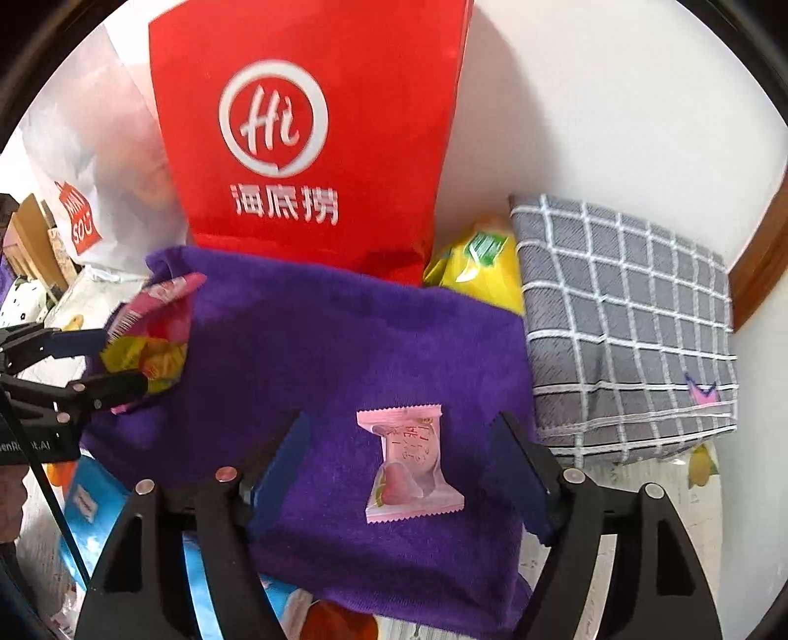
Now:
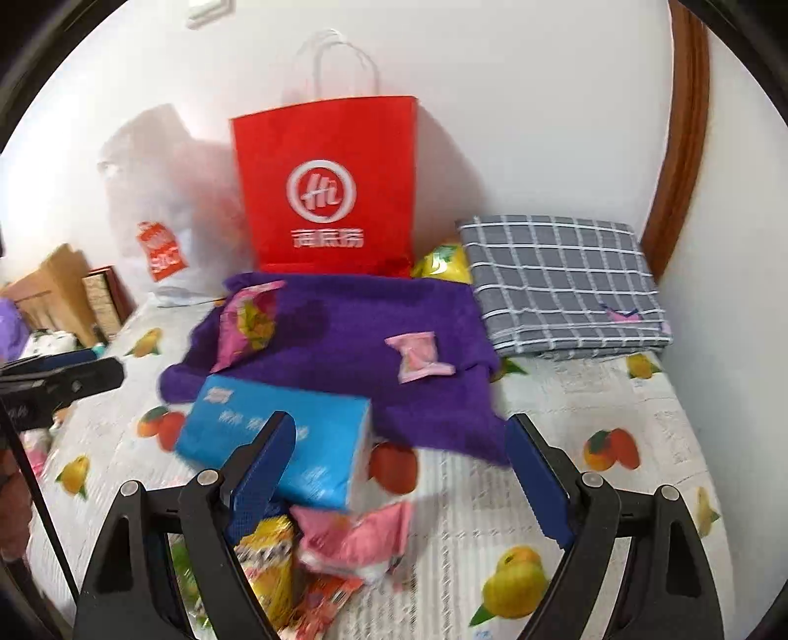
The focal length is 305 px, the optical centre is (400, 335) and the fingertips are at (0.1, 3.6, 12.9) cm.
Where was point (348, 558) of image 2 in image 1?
out of view
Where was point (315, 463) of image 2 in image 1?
out of view
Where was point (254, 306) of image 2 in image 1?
[143, 331]
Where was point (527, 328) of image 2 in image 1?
[600, 422]
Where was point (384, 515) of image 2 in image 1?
out of view
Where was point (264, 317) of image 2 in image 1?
[164, 344]
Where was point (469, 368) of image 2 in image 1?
[491, 511]
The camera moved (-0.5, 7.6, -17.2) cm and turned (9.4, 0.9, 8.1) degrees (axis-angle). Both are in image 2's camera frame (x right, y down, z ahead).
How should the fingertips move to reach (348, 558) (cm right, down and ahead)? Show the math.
In image 1: out of view, so can't triangulate
Estimated depth: about 15.3 cm
Right of the camera: about -3.3 cm
Down from the camera: about 14.1 cm
Offset = (right, down, depth) - fingertips = (-3.3, 14.1, 15.3) - (0.1, 3.6, 12.9) = (-3.4, 10.5, 2.4) cm
Would the fingertips close on that exact spot? no
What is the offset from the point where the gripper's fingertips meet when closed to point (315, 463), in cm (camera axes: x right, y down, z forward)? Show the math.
In image 1: out of view, so can't triangulate
Estimated depth: about 19.0 cm
Right of the camera: about -5.8 cm
Down from the camera: about 8.8 cm
Offset = (right, down, depth) - fingertips = (-5.8, 8.8, 19.0) - (0.1, 3.6, 12.9) = (-5.9, 5.2, 6.1) cm
Would the fingertips close on that exact spot? no
